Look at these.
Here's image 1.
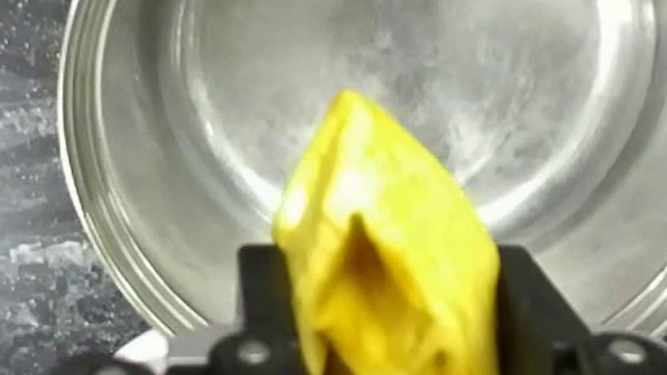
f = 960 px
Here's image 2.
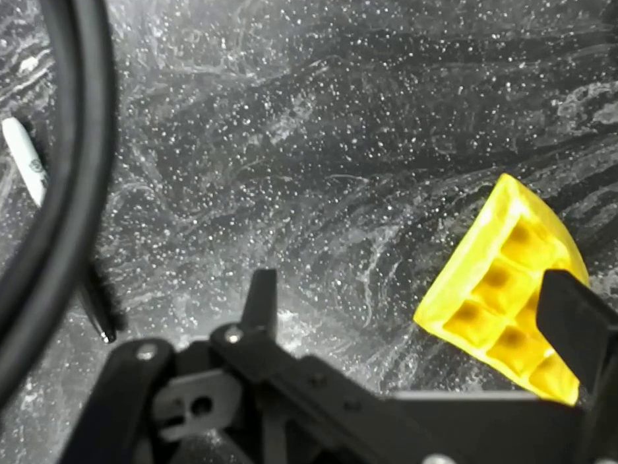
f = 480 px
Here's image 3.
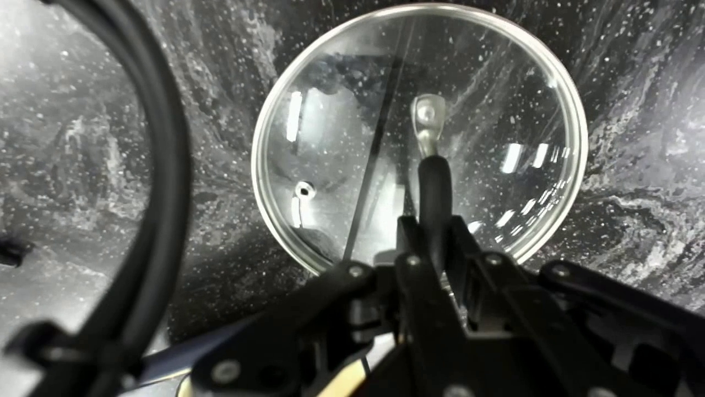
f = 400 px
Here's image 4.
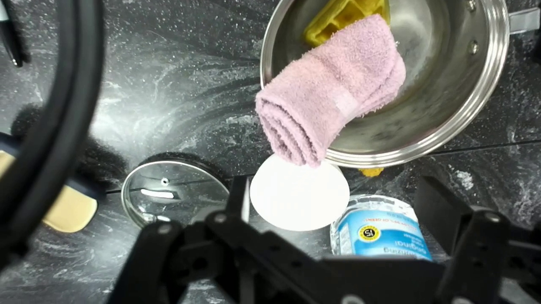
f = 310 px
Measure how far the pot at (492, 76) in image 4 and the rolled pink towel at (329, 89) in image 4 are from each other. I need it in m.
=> 0.120 m
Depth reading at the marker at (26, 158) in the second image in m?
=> 0.263 m
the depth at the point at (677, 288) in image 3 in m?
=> 0.267 m
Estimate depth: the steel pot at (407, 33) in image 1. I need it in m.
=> 0.331 m
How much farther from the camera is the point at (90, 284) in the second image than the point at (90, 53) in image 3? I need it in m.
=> 0.098 m
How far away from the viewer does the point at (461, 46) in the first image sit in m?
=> 0.332 m
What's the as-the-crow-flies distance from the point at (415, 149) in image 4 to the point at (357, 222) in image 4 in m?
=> 0.150 m
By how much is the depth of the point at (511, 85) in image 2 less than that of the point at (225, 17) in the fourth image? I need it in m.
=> 0.090 m
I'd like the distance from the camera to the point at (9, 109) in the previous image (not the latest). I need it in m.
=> 0.201 m
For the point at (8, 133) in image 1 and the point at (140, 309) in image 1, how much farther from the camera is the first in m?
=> 0.088 m
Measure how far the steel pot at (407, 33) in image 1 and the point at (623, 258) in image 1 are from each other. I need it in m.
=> 0.103 m
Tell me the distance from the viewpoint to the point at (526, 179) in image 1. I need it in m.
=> 0.346 m
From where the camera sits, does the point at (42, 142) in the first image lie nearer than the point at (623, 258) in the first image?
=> No
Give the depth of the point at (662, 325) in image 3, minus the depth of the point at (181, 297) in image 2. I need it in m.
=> -0.186 m
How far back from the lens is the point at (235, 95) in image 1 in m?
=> 0.339 m
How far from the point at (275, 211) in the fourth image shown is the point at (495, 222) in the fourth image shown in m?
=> 0.289 m
